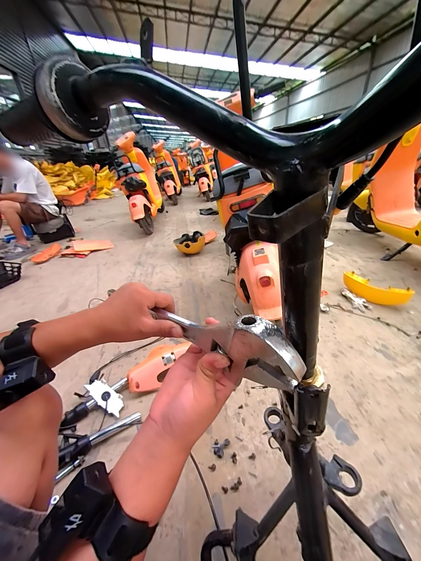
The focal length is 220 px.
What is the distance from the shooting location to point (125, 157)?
2.173 meters

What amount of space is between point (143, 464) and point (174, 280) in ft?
4.284

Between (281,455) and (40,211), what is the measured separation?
8.426 feet

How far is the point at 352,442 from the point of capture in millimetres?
644

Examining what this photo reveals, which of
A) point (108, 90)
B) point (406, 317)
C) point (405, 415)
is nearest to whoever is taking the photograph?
point (108, 90)

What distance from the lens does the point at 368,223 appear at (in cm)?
226.7

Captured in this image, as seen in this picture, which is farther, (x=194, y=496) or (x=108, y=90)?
(x=194, y=496)

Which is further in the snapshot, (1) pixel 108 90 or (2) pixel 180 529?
(2) pixel 180 529

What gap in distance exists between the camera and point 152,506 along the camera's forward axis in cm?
22.3

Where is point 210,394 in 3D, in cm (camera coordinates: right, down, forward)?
(0.0, 12.0, 23.4)

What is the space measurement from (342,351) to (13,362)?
41.82 inches

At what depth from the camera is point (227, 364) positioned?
236mm

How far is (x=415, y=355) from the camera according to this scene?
0.912 metres

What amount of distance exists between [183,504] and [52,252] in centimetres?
208.5

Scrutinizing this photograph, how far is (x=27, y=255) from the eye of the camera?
1.955m

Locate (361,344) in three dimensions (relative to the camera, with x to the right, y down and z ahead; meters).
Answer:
(0.655, 0.279, 0.961)

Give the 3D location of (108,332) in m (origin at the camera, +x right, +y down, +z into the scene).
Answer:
(-0.138, 0.071, 0.300)

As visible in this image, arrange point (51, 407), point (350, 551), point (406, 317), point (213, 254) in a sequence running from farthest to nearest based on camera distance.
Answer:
point (213, 254) > point (406, 317) > point (350, 551) > point (51, 407)

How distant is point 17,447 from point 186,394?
23.2 cm

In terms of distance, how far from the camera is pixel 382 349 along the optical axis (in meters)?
0.942

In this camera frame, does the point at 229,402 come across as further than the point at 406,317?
No

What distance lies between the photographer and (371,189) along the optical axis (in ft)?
6.258
